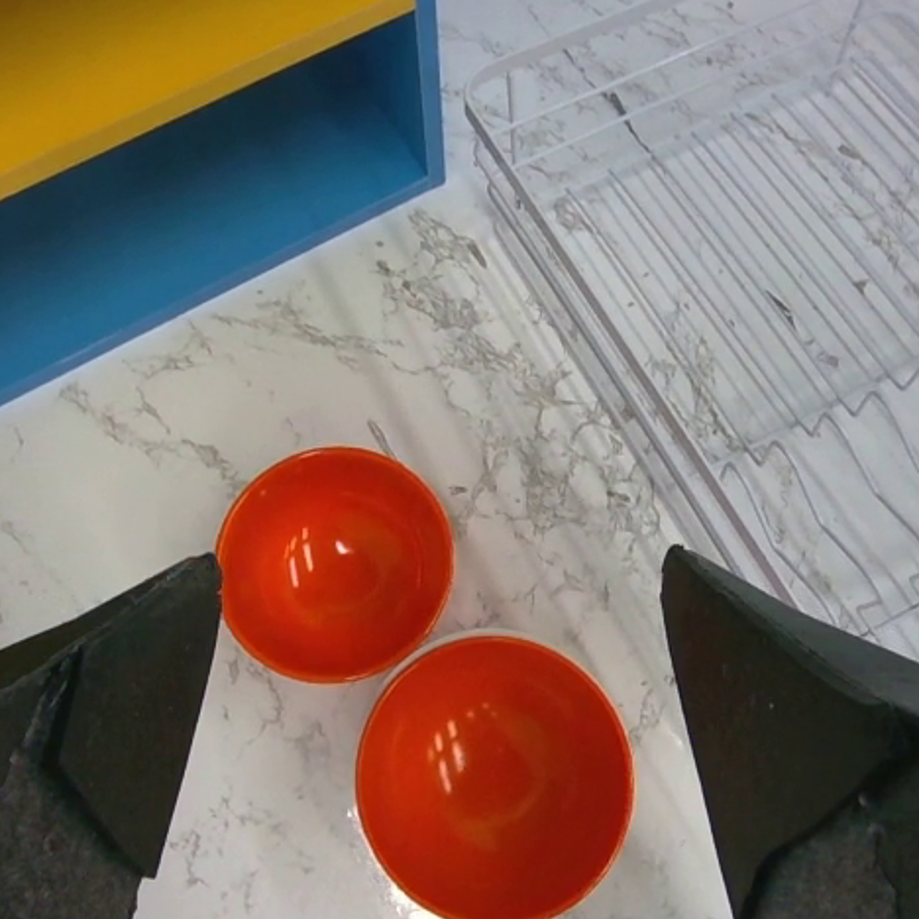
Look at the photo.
[request] Is the rack at (786, 220) sitting left or right of the fingertips? Reply in plain English.
[reply] The lateral correction needed for the rack at (786, 220) is to the right.
[request] fingertips—the orange bowl at (495, 755) distance, in millimeters? Roughly is fine. Reply in plain English.
[reply] The Euclidean distance from the gripper fingertips to the orange bowl at (495, 755) is 224 mm.
[request] Distance the end effector must still advance to draw even with the rack at (786, 220), in millimeters? Roughly is fine. Reply in plain English.
[reply] Measured along the approach axis, the fingertips are short of the rack at (786, 220) by 344 mm.
